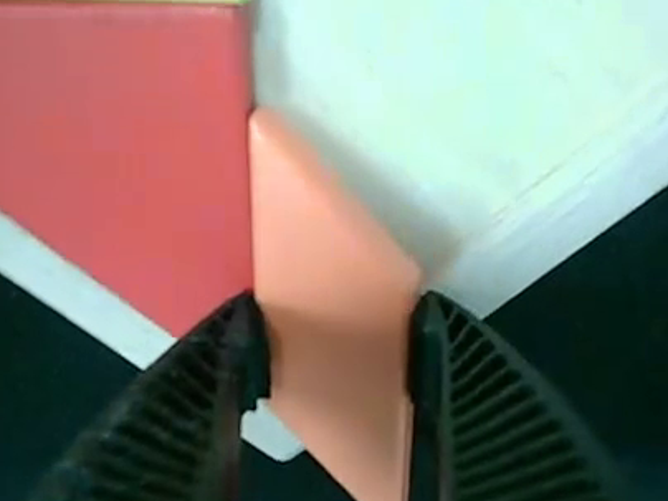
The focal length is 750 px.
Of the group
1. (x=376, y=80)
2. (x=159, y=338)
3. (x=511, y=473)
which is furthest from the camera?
(x=159, y=338)

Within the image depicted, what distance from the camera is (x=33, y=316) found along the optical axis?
0.464ft

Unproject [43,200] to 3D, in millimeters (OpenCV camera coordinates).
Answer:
(-48, -8, 128)

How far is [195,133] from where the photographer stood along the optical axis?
120 mm

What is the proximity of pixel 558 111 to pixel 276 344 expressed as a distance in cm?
6.2

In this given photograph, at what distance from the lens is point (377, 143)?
12.2 cm

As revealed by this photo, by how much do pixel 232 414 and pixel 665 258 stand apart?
0.261 feet

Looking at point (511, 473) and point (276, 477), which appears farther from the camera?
point (276, 477)

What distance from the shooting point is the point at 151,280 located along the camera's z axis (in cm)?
13.6

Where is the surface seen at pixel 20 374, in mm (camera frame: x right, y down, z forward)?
(-60, 24, 148)

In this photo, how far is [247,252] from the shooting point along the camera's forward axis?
13.2 cm

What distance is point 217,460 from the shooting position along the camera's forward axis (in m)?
0.10

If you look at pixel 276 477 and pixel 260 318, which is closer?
pixel 260 318

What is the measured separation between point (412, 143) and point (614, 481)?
6.0cm

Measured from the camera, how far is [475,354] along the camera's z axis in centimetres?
10.9

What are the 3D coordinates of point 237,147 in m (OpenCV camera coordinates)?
(-0.015, -0.016, 0.121)

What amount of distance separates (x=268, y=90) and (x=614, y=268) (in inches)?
2.68

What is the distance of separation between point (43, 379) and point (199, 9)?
0.08 metres

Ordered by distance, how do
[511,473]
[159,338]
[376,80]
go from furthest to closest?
[159,338], [376,80], [511,473]

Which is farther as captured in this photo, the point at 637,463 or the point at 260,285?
the point at 637,463

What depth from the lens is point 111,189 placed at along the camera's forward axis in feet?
0.41

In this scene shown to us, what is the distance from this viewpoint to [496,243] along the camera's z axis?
0.13m

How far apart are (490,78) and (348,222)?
32mm
